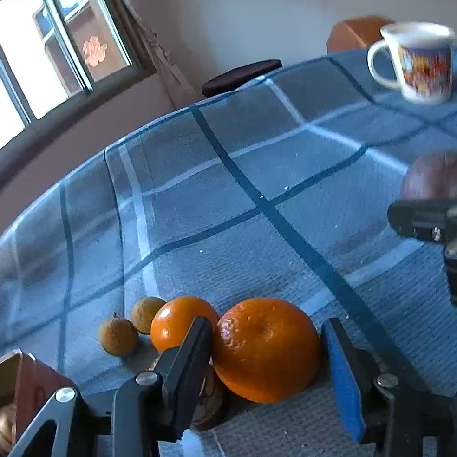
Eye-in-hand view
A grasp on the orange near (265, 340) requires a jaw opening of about 0.043 metres.
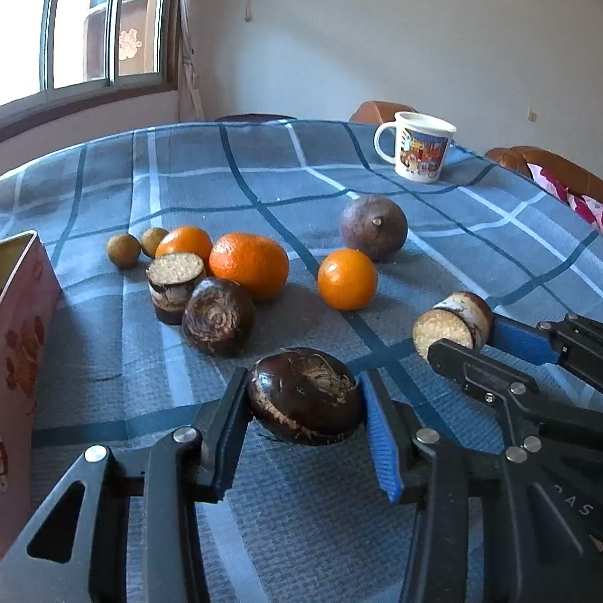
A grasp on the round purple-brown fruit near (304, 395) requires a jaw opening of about 0.039 metres.
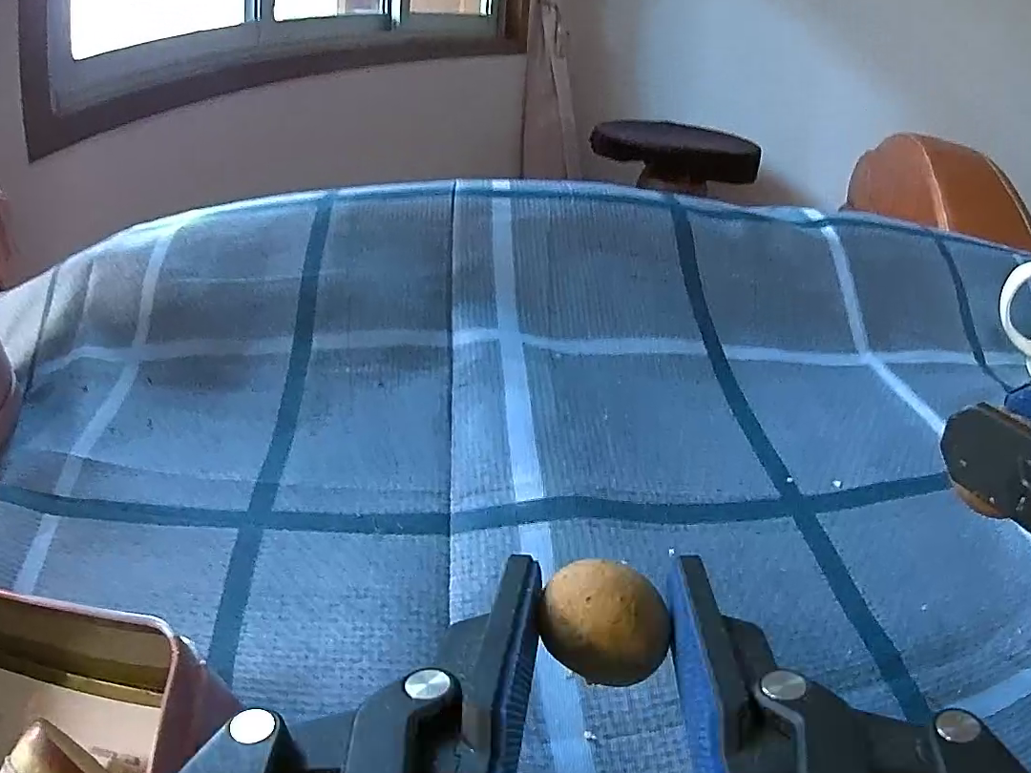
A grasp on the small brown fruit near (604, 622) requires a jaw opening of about 0.025 metres.
